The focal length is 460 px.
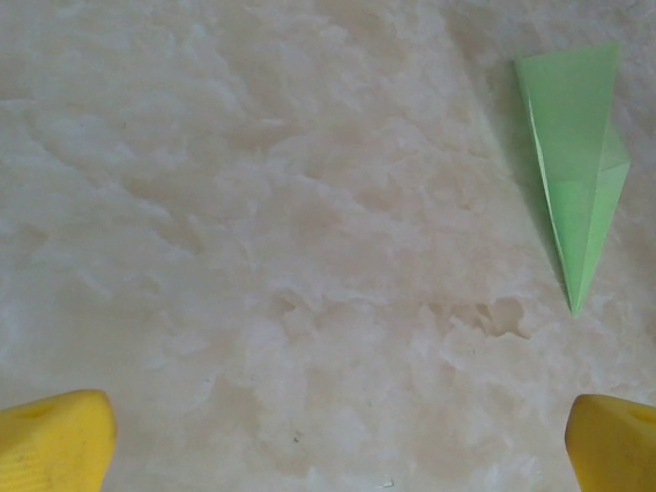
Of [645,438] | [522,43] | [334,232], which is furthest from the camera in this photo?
[522,43]

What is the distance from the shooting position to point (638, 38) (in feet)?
1.486

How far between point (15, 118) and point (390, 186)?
0.203m

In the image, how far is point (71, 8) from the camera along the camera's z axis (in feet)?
0.791

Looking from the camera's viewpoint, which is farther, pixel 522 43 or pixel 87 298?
pixel 522 43

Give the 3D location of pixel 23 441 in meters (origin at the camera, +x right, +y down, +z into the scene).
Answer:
(-0.047, 0.030, 0.070)

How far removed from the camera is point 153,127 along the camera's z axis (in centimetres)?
24.1

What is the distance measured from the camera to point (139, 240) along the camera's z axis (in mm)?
223

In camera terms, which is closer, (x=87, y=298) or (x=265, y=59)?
(x=87, y=298)

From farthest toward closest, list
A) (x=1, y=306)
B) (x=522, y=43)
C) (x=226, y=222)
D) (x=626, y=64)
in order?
(x=626, y=64), (x=522, y=43), (x=226, y=222), (x=1, y=306)

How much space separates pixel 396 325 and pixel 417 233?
0.199 feet

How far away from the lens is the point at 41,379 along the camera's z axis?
19.4 cm

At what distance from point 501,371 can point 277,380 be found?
0.479ft

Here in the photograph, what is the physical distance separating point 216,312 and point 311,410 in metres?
0.070

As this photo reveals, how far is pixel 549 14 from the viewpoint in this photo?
40.3cm

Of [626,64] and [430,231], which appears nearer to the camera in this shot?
[430,231]

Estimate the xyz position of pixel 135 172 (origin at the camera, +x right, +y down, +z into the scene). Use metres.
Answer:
(-0.097, -0.037, 0.231)

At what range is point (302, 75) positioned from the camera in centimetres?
28.5

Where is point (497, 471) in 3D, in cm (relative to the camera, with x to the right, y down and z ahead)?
(10.1, 13.4, 26.5)

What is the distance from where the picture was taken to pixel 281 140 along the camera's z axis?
0.878 ft

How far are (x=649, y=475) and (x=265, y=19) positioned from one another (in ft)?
0.967

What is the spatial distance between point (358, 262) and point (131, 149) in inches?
5.37

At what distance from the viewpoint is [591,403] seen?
8.5 cm
